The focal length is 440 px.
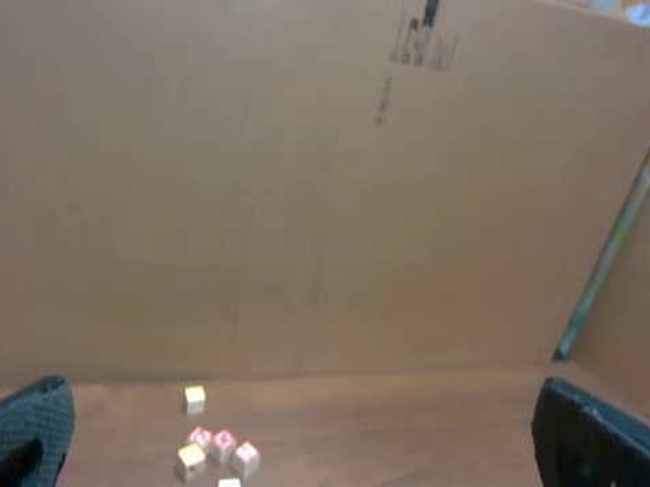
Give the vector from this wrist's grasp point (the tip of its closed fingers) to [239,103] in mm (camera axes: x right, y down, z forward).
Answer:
(-122, -242, 552)

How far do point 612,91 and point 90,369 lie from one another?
3.568 feet

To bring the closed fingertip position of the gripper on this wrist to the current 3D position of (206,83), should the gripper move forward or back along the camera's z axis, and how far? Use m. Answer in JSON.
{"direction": "forward", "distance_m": 0.527}

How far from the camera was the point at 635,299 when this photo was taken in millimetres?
1078

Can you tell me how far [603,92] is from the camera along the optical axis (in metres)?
0.84

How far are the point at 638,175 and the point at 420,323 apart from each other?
1.847 feet

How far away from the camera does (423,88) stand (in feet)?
2.39

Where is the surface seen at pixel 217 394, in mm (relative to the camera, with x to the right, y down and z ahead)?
(-197, 275, 789)

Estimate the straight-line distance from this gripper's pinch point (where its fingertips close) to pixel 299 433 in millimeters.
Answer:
713

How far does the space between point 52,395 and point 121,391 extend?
76.4 centimetres

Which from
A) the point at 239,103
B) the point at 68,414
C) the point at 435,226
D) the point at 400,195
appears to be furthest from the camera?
the point at 435,226

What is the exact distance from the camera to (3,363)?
2.346 feet

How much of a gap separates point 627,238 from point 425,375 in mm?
604

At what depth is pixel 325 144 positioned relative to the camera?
0.72m

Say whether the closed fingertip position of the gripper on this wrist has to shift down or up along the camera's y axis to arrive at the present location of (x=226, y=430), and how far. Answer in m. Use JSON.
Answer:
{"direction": "down", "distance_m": 0.260}

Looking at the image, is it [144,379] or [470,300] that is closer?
[144,379]

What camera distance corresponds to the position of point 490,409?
0.90 m

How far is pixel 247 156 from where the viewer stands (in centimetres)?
68.5

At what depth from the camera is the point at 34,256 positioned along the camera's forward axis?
654 millimetres

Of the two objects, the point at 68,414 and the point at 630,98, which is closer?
the point at 68,414

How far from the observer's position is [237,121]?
0.66m

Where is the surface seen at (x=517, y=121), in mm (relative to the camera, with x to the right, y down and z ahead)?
(345, -220, 808)

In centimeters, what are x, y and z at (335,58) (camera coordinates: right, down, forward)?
(1.4, -27.8, 66.3)

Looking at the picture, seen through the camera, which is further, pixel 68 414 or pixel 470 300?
pixel 470 300

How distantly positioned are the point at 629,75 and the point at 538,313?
20.60 inches

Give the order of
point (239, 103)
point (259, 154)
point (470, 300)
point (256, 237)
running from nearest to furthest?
point (239, 103) → point (259, 154) → point (256, 237) → point (470, 300)

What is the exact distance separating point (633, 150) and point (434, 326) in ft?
1.75
